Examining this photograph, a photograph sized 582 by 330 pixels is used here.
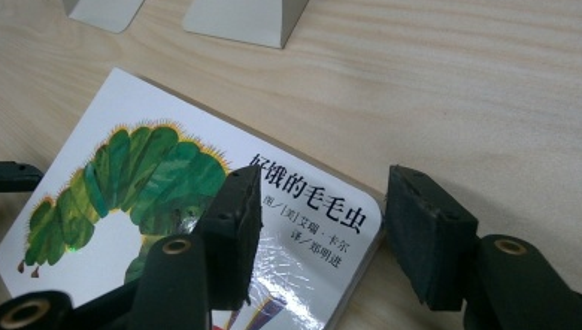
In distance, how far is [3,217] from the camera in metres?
0.221

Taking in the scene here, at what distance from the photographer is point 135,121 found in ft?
0.634

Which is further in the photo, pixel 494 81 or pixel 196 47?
pixel 196 47

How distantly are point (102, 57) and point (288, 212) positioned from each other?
0.635 feet

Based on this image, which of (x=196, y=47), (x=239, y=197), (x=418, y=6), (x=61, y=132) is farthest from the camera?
(x=61, y=132)

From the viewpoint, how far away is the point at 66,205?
196mm

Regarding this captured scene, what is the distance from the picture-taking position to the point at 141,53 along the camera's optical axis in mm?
215

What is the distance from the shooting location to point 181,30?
20.4cm

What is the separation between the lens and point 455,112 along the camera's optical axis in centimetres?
11.9

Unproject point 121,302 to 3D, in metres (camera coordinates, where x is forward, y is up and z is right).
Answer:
(0.065, -0.028, -0.034)

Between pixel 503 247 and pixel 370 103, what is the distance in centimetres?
8.1

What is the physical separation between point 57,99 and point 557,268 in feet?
0.989

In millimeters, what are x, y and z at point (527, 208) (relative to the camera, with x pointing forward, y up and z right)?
(101, -14, 75)

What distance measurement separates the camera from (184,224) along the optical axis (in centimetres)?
15.1

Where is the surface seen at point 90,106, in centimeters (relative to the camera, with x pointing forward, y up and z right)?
(21.6, 3.9, -13.3)

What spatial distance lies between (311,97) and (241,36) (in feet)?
0.204

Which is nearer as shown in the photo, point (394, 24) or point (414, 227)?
point (414, 227)

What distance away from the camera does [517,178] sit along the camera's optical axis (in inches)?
4.11

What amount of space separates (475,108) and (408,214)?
0.195 ft

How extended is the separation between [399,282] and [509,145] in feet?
0.197

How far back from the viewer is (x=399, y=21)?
0.461 feet

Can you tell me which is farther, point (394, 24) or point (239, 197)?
point (394, 24)

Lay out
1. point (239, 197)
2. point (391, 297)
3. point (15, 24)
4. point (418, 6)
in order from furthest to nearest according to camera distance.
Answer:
point (15, 24) > point (418, 6) > point (391, 297) > point (239, 197)
